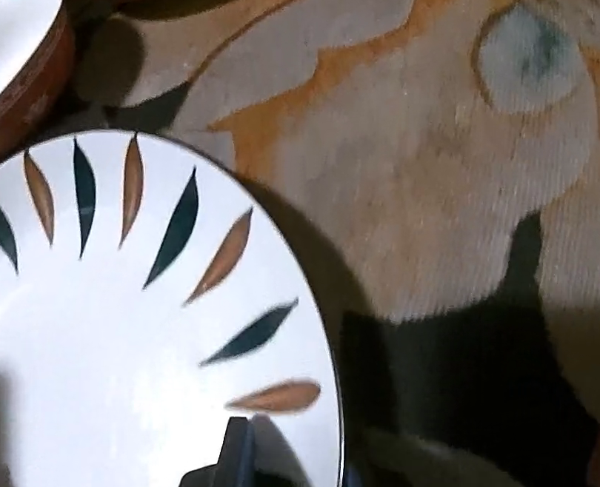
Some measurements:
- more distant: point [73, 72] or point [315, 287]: Point [73, 72].
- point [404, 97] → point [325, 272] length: 7.7 cm.
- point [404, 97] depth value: 16.7 cm.
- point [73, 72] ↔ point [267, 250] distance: 17.3 cm.
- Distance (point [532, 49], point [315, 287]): 14.4 cm.
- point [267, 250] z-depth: 12.2 cm.
